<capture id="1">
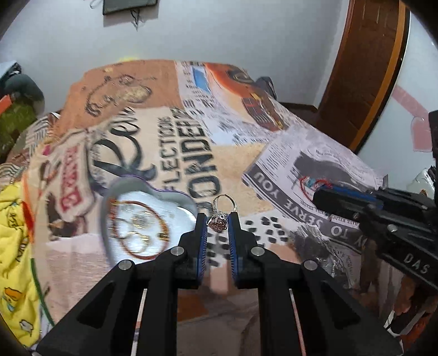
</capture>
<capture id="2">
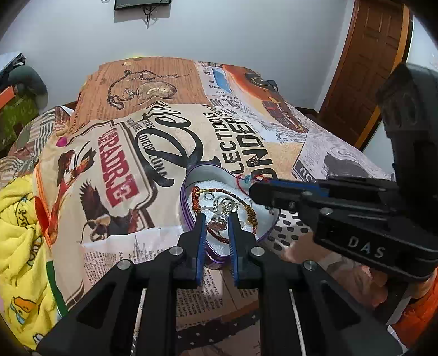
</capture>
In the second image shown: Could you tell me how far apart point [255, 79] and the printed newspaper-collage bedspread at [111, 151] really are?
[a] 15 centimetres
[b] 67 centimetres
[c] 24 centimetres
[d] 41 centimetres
[b]
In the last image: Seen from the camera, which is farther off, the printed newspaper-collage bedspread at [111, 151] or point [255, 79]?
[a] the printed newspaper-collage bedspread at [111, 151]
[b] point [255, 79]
[b]
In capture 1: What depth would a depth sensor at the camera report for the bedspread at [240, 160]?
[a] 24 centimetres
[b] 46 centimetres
[a]
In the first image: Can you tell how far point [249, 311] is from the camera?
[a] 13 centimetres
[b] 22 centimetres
[a]
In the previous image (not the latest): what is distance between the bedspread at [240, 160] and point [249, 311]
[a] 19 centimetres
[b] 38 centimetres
[a]
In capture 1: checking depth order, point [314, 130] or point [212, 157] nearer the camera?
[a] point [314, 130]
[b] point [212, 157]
[b]
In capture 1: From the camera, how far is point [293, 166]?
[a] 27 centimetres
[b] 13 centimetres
[a]
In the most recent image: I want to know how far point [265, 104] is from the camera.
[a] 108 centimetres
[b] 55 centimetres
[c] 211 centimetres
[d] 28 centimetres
[b]
